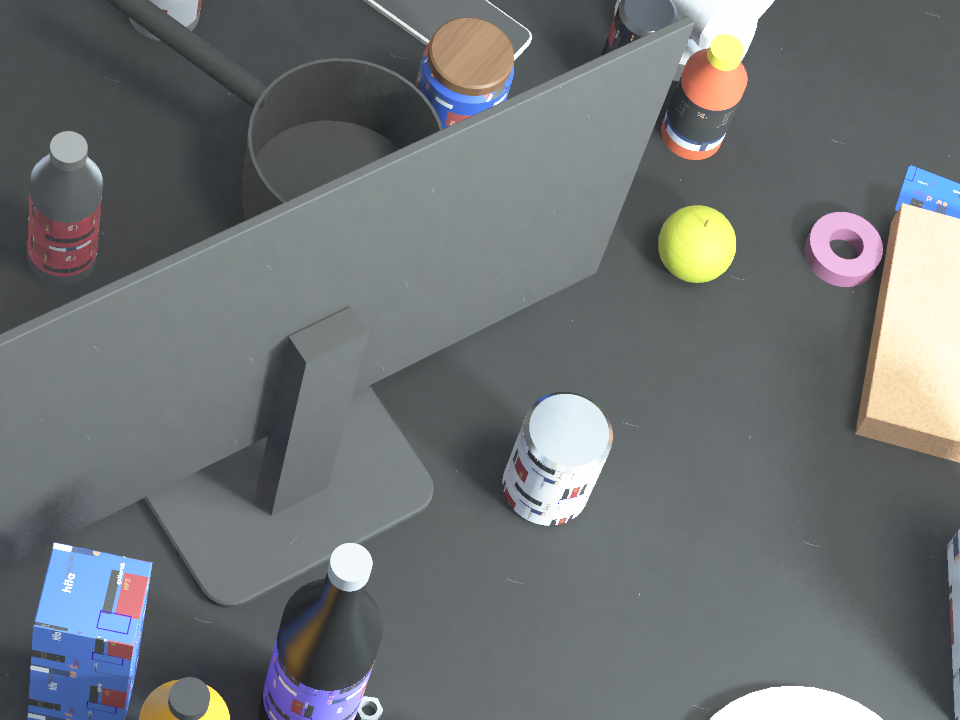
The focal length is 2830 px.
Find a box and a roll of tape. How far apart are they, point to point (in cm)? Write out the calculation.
Box: at (87, 635), depth ≈ 203.7 cm
Roll of tape: at (837, 265), depth ≈ 252.3 cm
Offset across the image ≈ 66.5 cm
Depth offset = 252.3 - 203.7 = 48.6 cm
Straight-line distance = sqrt(offset across the image^2 + depth offset^2) = sqrt(66.5^2 + 48.6^2) = 82.4 cm
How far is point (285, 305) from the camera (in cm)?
205.3
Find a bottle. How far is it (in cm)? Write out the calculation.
Pixel: (64, 212)
Edges: (29, 206), (100, 209)
Size in pixels = sqrt((100 - 29)^2 + (209 - 206)^2) = 71 px
Actual size ≈ 5.8 cm
Distance from the camera = focal length * actual size / size in pixels = 2830 * 5.8 / 71 = 231.2 cm
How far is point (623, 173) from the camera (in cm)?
221.9
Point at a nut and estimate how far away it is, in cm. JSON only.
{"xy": [372, 703], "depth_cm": 226.8}
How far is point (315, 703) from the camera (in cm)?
213.6
